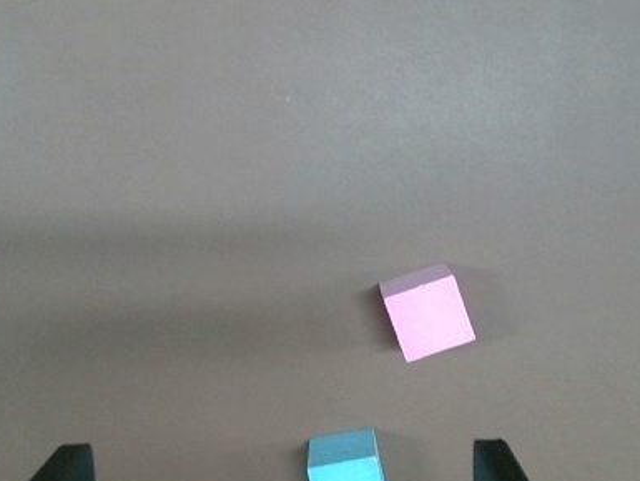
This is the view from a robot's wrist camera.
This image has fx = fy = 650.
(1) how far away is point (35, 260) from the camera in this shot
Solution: Point (35, 260) sits about 59.6 centimeters away.
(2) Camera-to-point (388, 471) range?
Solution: 61.5 centimeters, roughly.
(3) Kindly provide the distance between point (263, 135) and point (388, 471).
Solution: Approximately 33.5 centimeters.
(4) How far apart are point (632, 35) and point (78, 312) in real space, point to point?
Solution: 55.8 centimeters or so.
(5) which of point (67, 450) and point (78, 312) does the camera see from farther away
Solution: I'd go with point (78, 312).
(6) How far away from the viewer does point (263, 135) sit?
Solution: The camera is 57.4 centimeters from point (263, 135).
